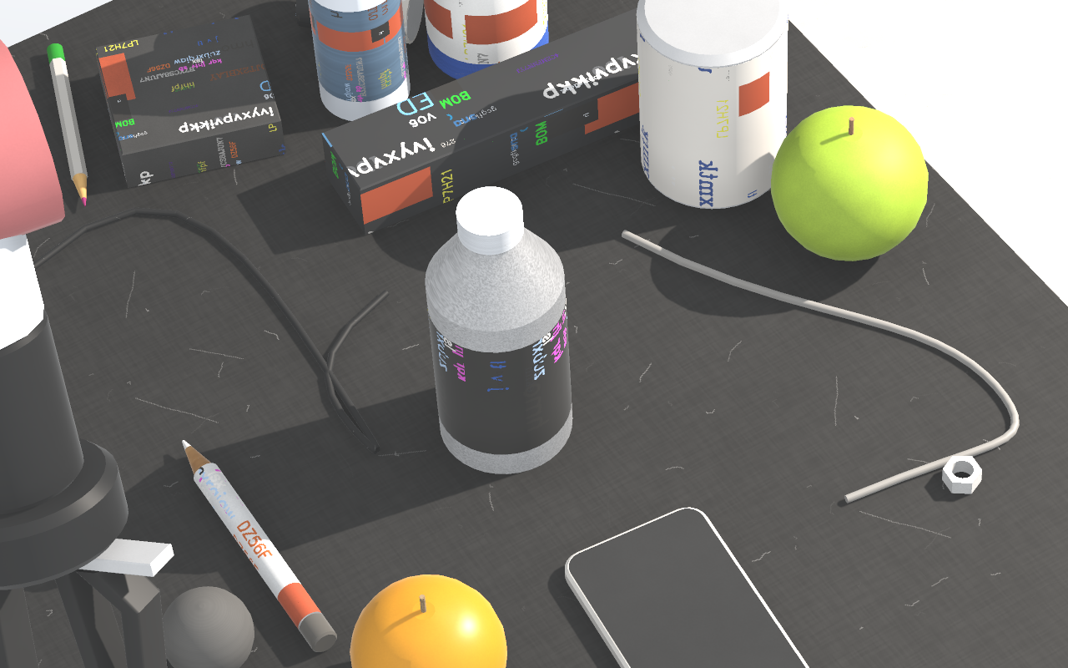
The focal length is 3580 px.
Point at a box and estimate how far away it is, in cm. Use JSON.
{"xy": [189, 101], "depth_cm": 184.3}
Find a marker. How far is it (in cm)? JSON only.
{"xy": [261, 552], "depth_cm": 166.9}
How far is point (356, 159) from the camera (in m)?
1.799
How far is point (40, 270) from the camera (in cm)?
180.7
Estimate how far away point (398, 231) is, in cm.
181.3
